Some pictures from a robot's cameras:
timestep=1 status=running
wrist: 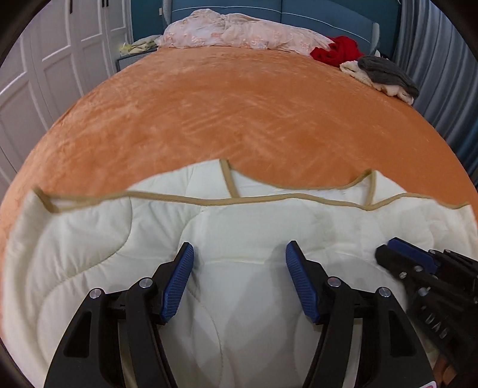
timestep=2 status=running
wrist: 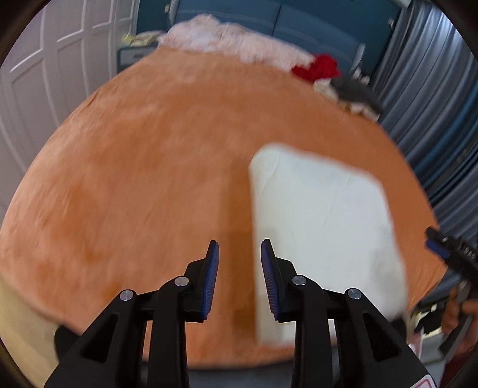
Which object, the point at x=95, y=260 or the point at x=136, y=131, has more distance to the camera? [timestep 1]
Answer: Ranking the point at x=95, y=260 and the point at x=136, y=131 by depth, the farther comes out as the point at x=136, y=131.
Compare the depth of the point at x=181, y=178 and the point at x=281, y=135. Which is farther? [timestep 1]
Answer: Between the point at x=181, y=178 and the point at x=281, y=135, the greater distance from the camera belongs to the point at x=281, y=135.
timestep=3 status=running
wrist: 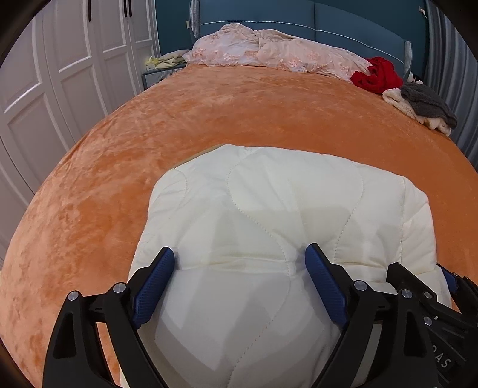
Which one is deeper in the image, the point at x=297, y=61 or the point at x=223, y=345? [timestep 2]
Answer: Of the point at x=223, y=345 and the point at x=297, y=61, the one with the larger depth is the point at x=297, y=61.
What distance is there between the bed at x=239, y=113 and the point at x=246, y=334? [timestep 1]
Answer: A string stretched from the bed at x=239, y=113 to the point at x=246, y=334 would measure 29.2 centimeters.
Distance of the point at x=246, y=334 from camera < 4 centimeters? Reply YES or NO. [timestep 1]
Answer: NO.
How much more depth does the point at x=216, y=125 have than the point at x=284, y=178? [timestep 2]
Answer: The depth of the point at x=216, y=125 minus the depth of the point at x=284, y=178 comes out to 18.7 centimeters.
